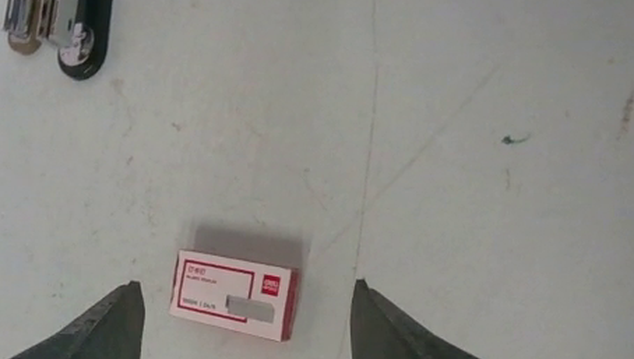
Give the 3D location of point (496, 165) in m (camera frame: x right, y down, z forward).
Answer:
(0.083, -0.006, 0.294)

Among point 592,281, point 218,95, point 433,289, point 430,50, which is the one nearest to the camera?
point 592,281

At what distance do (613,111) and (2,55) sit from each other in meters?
0.389

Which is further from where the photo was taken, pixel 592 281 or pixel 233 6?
pixel 233 6

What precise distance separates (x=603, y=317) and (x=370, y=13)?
18.6 centimetres

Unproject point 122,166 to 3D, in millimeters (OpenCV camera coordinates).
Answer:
(-122, -8, 367)

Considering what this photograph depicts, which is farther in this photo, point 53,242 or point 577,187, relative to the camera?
point 53,242

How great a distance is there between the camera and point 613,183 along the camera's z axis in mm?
277

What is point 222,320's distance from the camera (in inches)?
12.14

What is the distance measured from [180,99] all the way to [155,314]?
12.9cm

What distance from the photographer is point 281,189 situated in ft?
1.077

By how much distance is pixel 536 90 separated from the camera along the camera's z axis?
11.62 inches

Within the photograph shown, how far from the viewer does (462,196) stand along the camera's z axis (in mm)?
296

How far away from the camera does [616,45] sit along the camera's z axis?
288mm

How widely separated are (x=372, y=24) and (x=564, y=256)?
15.0 centimetres

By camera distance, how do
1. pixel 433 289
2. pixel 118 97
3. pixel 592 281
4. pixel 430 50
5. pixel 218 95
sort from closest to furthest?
pixel 592 281, pixel 433 289, pixel 430 50, pixel 218 95, pixel 118 97

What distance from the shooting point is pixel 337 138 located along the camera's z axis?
0.323 m

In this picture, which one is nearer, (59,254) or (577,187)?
(577,187)

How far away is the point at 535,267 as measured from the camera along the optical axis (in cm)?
28.0

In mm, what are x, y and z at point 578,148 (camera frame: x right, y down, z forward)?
(116, -13, 284)

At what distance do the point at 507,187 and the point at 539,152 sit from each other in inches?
0.82

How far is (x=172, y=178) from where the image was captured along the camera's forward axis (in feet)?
1.158

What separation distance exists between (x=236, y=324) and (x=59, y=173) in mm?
170
